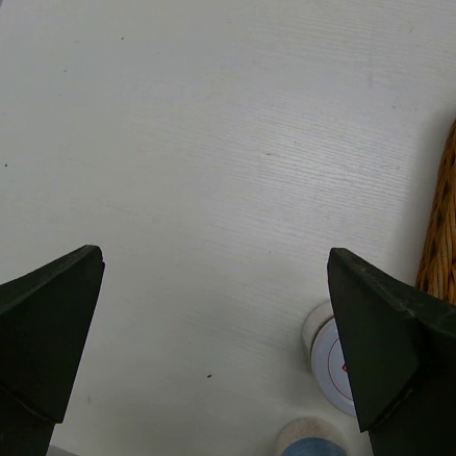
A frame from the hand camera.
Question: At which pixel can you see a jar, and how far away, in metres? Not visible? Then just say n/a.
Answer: (x=328, y=347), 0.24 meters

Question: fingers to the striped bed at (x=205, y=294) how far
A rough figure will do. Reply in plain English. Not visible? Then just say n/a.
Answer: n/a

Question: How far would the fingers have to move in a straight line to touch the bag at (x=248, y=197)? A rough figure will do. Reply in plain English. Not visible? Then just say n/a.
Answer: n/a

